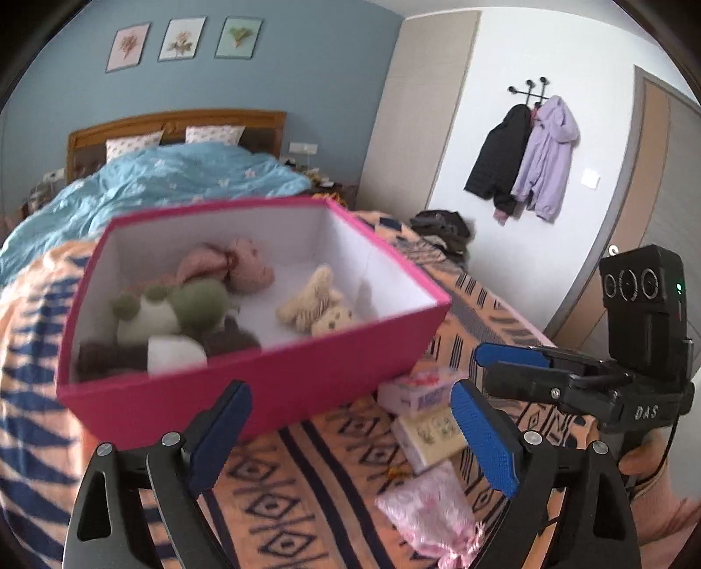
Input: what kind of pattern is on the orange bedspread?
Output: it has dark blue geometric shapes, including diamonds and stripes.
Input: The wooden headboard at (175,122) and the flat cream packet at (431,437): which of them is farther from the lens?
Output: the wooden headboard
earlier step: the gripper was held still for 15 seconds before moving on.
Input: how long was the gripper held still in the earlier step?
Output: it was held still for 15 seconds.
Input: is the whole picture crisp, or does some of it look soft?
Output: some of it looks soft, like the blurry plush toys in the foreground.
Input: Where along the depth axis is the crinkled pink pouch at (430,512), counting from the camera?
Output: 14.3 cm
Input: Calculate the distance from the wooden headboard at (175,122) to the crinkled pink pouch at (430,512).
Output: 225.1 cm
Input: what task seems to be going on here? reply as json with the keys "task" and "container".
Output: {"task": "sorting or packing soft toys and small items", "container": "open pink box with a white inside"}
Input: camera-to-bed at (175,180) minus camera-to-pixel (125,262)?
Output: 72.6 cm
